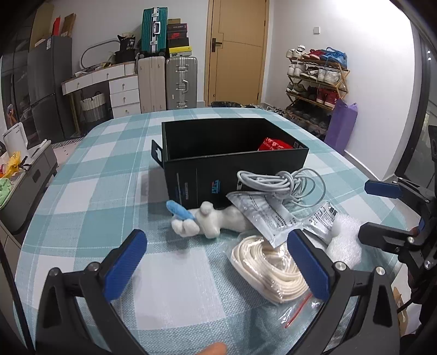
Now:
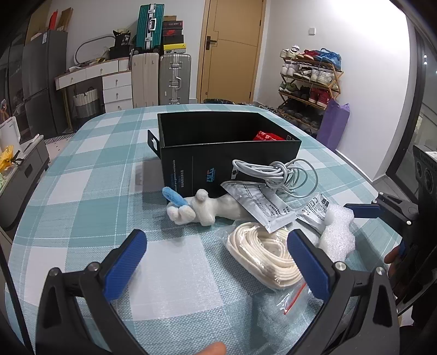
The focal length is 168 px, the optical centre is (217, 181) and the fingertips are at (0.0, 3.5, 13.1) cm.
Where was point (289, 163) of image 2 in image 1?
[296, 173]
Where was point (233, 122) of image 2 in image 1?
[239, 129]
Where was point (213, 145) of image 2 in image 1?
[217, 157]
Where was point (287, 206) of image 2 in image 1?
[293, 217]
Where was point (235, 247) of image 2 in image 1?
[239, 261]
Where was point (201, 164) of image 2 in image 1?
[205, 176]
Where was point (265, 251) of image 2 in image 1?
[270, 265]
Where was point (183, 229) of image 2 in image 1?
[188, 241]
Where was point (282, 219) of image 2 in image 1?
[288, 232]
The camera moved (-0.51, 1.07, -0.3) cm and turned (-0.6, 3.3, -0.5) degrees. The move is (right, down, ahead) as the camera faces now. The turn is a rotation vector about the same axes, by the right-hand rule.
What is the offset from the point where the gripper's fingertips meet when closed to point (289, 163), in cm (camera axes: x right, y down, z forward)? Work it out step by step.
In image 1: (296, 173)
Lens distortion: small
Without the rotation = (296, 173) rotated by (0.6, -3.3, 0.5) degrees = (285, 172)
Disparity in y = 172 − 163 = 9 px, too small to triangulate
Depth by eye ≈ 19.9 cm
Right of the camera ≈ 9.2 cm
Down from the camera ≈ -2.3 cm
From the fingertips = (right, down, depth) − fingertips = (9.2, -2.3, 19.9) − (0.0, 3.5, 13.1) = (9.2, -5.8, 6.8) cm
If I closed now, would that point be between the fingertips? no
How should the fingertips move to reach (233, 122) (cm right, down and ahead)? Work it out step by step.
In image 1: (239, 129)
Lens distortion: small
Without the rotation = (239, 129) rotated by (0.6, -3.3, 0.5) degrees = (230, 128)
Disparity in y = 128 − 122 = 6 px, too small to triangulate
Depth by eye ≈ 27.8 cm
Right of the camera ≈ 2.8 cm
Down from the camera ≈ -10.2 cm
From the fingertips = (right, down, depth) − fingertips = (2.8, -10.2, 27.8) − (0.0, 3.5, 13.1) = (2.8, -13.7, 14.7) cm
If I closed now, would that point be between the fingertips? no
